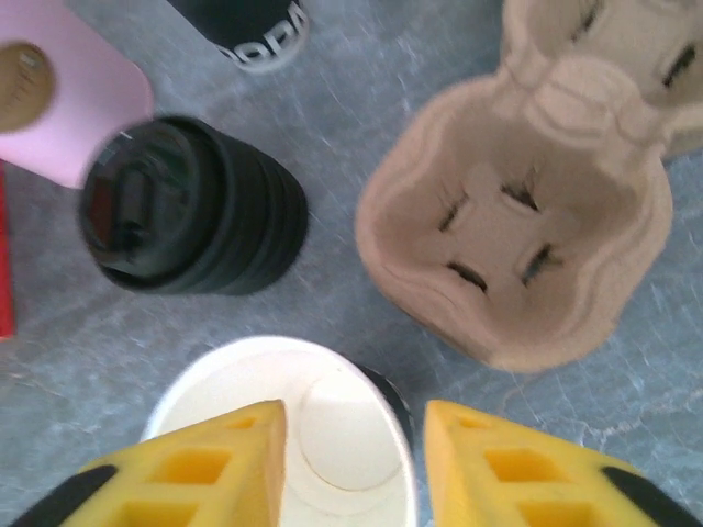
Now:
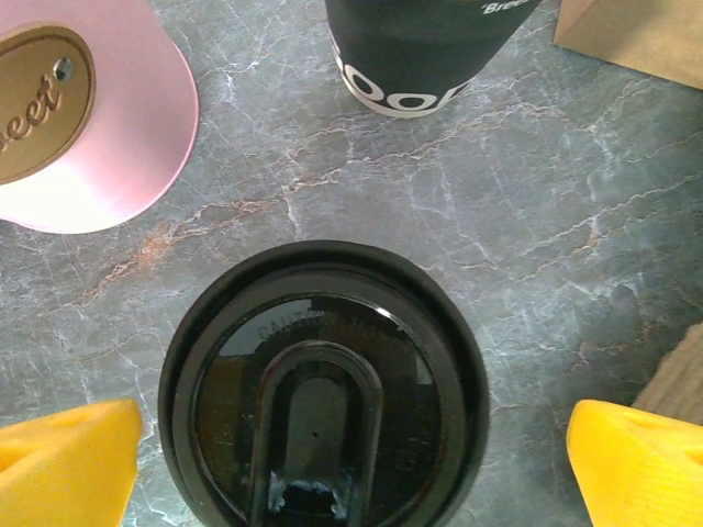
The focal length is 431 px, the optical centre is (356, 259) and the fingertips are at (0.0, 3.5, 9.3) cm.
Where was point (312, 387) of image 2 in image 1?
[130, 174]
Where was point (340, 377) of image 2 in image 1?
[141, 169]
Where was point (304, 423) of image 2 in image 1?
[128, 192]
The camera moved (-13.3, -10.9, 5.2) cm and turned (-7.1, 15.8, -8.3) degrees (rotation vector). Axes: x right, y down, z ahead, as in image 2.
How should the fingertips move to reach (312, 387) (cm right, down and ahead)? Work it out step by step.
Same point in image 1: (130, 174)
Lens distortion: small
Corrected for the turn = (130, 174) rotated by (7.1, -15.8, 8.3) degrees = (-43, 40)
Shift in x = -43 - 312 = -355 px
Pixels from centre = -43 - 356 = -399 px
Depth = (focal length · move right - pixels from centre · move ahead) / shift = (431 · (-13.3) - (-399) · 5.2) / (-355) = (-5732.3 - (-2074.8)) / (-355) = -3657.5 / (-355) = 10.3 cm
Right of the camera = (x - centre x) · depth / focal length = (312 - 356) · 10.3 / 431 = -1.1 cm
Down from the camera = (y - centre y) · depth / focal length = (387 - 259) · 10.3 / 431 = 3.1 cm
Offset = (right, down, depth) - fingertips = (-1.1, 3.1, 10.3) - (0.0, 3.5, 9.3) = (-1.1, -0.4, 1.0) cm
Is that point where the fingertips would close? maybe
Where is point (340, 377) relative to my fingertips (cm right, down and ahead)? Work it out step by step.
Same point in image 1: (141, 169)
Lens distortion: small
Corrected for the turn = (141, 169) rotated by (7.1, -15.8, 8.3) degrees = (-26, 37)
Shift in x = -26 - 340 = -366 px
Pixels from centre = -26 - 356 = -382 px
Depth = (focal length · move right - pixels from centre · move ahead) / shift = (431 · (-13.3) - (-382) · 5.2) / (-366) = (-5732.3 - (-1986.4)) / (-366) = -3745.9 / (-366) = 10.2 cm
Right of the camera = (x - centre x) · depth / focal length = (340 - 356) · 10.2 / 431 = -0.4 cm
Down from the camera = (y - centre y) · depth / focal length = (377 - 259) · 10.2 / 431 = 2.8 cm
Offset = (right, down, depth) - fingertips = (-0.4, 2.8, 10.2) - (0.0, 3.5, 9.3) = (-0.4, -0.7, 0.9) cm
Is that point where the fingertips would close? maybe
